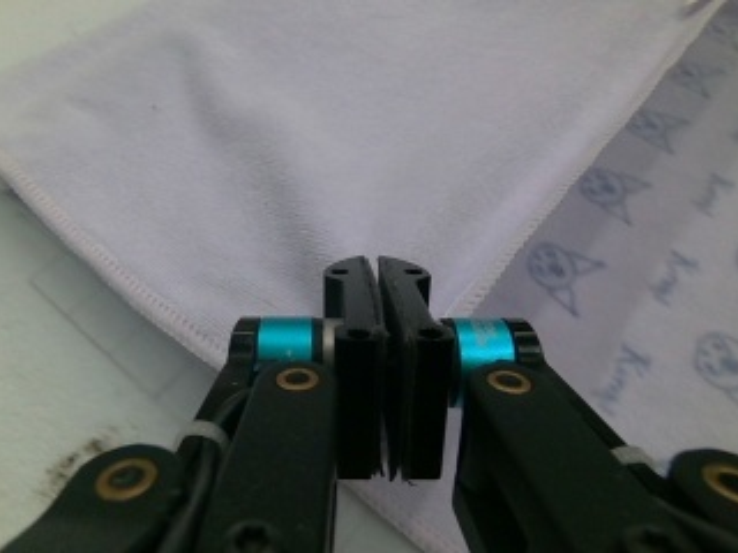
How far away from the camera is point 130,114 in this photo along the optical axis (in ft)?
0.69

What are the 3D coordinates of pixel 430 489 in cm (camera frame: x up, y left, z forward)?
(-5.8, -1.6, 13.8)

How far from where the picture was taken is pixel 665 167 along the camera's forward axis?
0.23m

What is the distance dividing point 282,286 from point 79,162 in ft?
0.34

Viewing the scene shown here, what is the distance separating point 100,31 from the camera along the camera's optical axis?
0.23 m

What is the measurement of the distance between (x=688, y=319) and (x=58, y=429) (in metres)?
0.21

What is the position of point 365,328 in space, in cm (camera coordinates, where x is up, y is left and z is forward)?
(-0.9, 0.1, 8.4)

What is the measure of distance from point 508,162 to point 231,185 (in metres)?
0.11

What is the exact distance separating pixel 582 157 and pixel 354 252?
10.3 centimetres

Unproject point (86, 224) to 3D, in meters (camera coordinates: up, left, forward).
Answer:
(0.019, 0.104, 0.174)

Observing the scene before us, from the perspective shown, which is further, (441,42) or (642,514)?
(441,42)

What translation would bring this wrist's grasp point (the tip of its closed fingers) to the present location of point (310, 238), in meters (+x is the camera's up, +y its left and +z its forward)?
(0.021, 0.020, 0.064)

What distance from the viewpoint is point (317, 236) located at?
178 mm

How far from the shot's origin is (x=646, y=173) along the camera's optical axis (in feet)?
0.75

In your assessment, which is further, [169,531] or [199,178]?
[199,178]

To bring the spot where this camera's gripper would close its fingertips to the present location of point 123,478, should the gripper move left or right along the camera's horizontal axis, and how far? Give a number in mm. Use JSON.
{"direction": "left", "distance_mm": 26}

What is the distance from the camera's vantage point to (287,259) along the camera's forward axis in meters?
0.18

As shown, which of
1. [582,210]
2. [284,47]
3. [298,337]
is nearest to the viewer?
[298,337]

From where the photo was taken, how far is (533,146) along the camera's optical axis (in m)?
0.21

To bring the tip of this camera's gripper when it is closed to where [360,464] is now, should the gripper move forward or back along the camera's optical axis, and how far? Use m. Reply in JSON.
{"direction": "back", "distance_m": 0.029}

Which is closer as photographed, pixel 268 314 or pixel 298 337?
pixel 298 337

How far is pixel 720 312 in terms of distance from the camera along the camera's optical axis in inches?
7.42

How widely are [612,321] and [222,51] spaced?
20.4 cm

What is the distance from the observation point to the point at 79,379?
6.04 inches

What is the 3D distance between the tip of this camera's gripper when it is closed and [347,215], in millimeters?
78

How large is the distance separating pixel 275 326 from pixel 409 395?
26 mm

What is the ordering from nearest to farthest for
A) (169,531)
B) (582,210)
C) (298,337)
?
(169,531)
(298,337)
(582,210)
